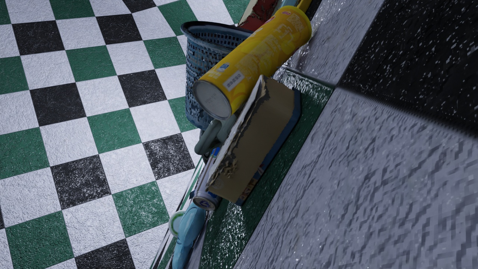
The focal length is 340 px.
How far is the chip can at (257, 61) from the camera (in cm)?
51.7
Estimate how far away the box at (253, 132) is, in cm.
45.7
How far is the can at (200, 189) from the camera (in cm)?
71.2
